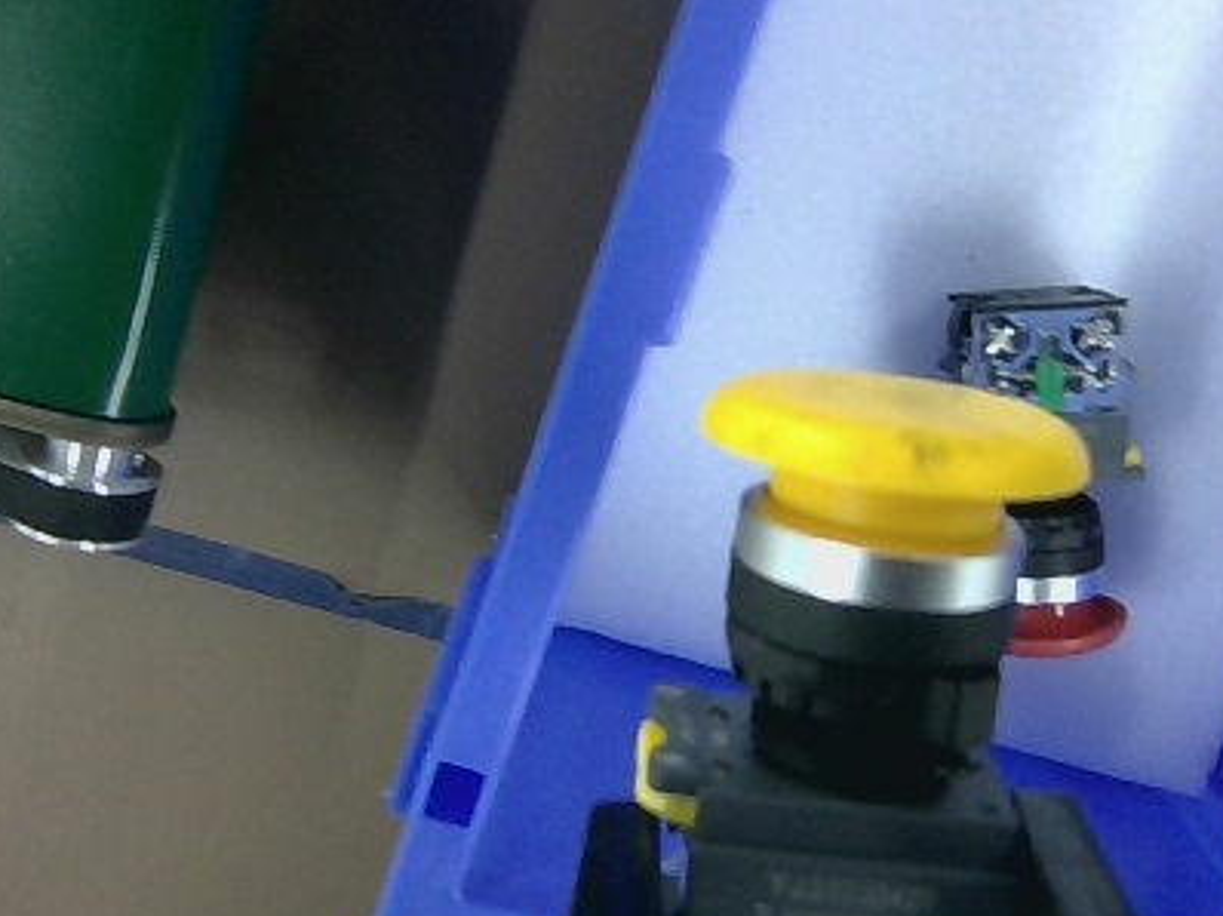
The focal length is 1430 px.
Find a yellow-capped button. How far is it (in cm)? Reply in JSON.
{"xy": [898, 465], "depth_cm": 14.7}
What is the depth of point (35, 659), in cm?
36.5
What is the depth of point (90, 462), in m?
0.29
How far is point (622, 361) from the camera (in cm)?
21.7
